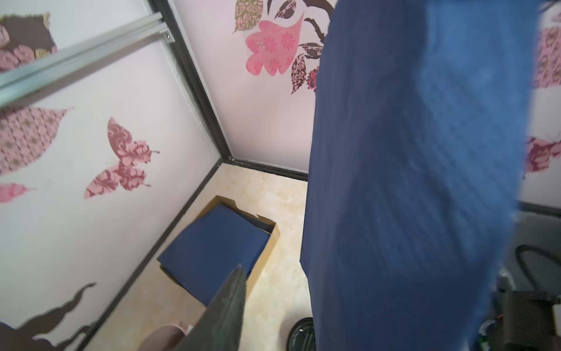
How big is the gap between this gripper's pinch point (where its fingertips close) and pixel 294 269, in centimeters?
40.8

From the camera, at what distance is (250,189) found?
2.090 feet

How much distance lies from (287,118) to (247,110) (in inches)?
5.43

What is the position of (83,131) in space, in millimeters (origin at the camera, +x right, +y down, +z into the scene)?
(-412, -72, 404)

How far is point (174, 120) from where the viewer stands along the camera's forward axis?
0.597m

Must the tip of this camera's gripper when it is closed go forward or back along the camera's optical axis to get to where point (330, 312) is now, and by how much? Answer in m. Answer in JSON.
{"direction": "back", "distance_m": 0.022}

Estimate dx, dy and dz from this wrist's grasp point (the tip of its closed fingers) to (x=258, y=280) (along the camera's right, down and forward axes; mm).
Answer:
(-57, 193, 362)

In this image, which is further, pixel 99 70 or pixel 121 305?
pixel 121 305

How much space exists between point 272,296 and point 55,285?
0.446 m

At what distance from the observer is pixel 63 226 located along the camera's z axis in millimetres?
401

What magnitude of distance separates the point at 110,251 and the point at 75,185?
0.178 metres

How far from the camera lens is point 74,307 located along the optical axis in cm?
43.6

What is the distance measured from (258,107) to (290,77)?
0.478ft

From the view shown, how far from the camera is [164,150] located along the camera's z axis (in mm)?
583

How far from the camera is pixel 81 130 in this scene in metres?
0.402

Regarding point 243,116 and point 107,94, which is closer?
point 107,94

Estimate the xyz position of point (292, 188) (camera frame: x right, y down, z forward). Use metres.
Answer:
(0.031, 0.058, 0.618)

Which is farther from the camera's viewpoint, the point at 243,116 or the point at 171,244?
the point at 243,116

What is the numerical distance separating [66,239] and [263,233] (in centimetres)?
40.8

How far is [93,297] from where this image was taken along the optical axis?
46.3cm

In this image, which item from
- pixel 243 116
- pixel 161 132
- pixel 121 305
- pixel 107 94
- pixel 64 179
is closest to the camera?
pixel 64 179

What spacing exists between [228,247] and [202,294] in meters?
0.097

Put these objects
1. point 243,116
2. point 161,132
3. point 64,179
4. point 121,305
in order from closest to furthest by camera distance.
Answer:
point 64,179
point 121,305
point 161,132
point 243,116

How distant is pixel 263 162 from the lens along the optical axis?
30.88 inches

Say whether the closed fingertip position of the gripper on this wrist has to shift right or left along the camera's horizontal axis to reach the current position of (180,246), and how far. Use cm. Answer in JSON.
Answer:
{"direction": "left", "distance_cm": 23.9}

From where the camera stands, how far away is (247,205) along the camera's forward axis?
597 millimetres

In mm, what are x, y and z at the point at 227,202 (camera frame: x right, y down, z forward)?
(-159, 92, 564)
